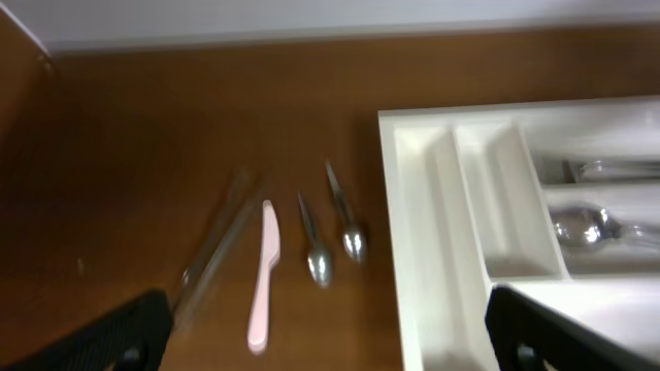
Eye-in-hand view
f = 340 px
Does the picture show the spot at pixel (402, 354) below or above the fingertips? below
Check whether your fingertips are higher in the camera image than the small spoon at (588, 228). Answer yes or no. no
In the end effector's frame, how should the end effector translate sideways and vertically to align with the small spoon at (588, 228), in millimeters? right: 314, then down: 152
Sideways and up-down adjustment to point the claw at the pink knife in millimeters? left: 84, then down: 247
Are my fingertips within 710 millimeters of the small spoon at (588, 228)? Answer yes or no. yes
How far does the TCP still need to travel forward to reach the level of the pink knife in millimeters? 202
